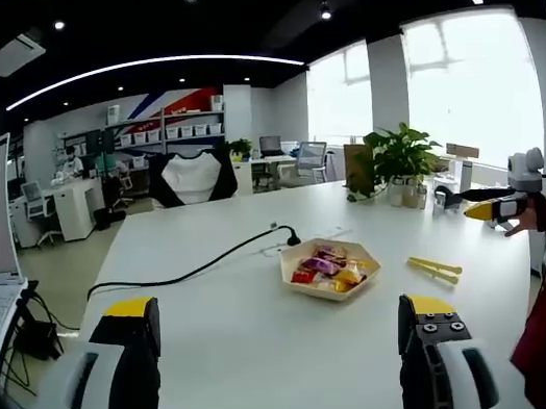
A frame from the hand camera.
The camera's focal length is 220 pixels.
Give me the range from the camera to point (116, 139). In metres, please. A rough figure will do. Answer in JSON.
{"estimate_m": 3.75}
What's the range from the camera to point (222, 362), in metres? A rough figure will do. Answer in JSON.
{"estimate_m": 0.24}
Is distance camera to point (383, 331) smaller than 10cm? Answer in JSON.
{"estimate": false}
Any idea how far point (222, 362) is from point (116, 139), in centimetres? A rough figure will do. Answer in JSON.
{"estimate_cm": 513}
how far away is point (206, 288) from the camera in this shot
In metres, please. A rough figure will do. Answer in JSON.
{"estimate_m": 0.40}
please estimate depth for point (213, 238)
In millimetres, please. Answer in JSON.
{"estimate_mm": 630}
